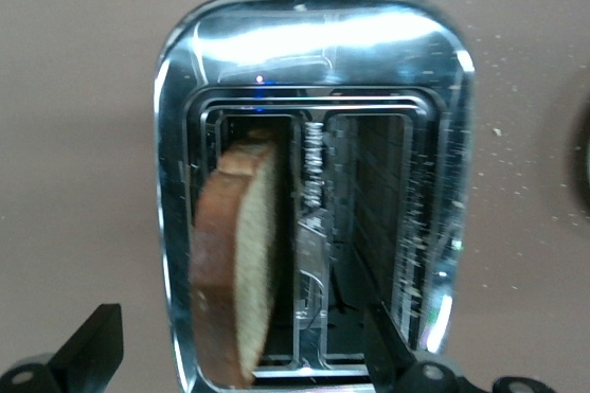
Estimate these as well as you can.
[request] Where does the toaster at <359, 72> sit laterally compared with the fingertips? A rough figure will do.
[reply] Right 2 inches
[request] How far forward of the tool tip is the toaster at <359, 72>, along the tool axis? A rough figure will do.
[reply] 1 inch
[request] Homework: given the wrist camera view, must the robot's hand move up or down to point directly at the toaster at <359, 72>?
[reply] Up
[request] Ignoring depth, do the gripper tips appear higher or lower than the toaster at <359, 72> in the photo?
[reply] Lower
